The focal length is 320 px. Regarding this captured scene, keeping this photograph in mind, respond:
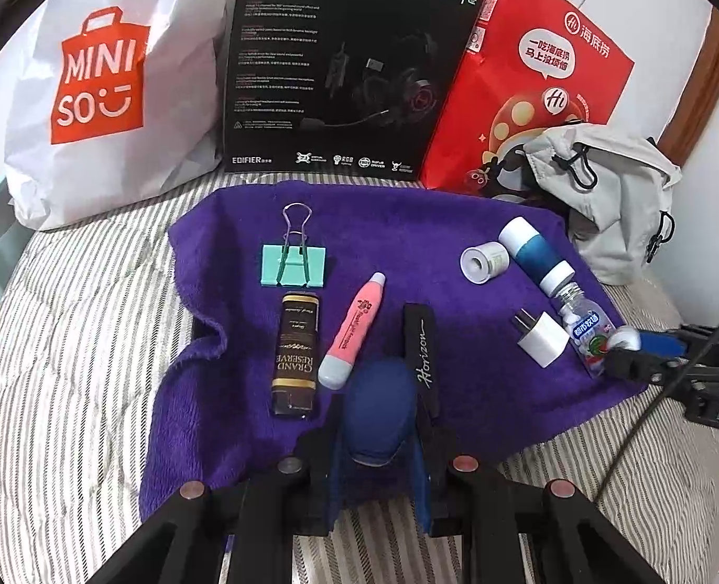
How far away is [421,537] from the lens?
0.127 metres

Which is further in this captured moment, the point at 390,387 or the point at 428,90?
the point at 428,90

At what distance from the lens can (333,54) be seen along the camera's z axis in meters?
0.224

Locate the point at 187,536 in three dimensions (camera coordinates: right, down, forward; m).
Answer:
(-0.038, 0.050, 0.046)

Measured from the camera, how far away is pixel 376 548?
12.1 centimetres

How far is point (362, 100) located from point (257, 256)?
177mm

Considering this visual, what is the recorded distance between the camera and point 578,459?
0.541ft

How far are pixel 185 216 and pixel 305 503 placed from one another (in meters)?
0.202

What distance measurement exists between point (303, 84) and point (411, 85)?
0.327ft

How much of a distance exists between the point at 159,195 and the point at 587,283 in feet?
1.376

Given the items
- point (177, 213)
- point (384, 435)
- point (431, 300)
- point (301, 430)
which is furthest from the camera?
point (177, 213)

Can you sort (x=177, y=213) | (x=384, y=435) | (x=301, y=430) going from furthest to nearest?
1. (x=177, y=213)
2. (x=301, y=430)
3. (x=384, y=435)

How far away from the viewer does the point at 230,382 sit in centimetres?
15.0

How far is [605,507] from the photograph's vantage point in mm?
140

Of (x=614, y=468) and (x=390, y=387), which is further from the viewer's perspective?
(x=614, y=468)

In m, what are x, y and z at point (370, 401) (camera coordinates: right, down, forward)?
(0.003, 0.033, 0.093)

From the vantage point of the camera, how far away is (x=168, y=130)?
206 millimetres

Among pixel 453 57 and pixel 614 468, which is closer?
pixel 614 468

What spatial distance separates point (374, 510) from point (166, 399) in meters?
0.113

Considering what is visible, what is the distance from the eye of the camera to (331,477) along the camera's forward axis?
72mm

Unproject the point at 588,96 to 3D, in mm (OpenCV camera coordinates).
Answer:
(256, -235, 248)

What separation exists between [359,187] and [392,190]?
2.8 cm

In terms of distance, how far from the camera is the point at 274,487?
6.5 cm
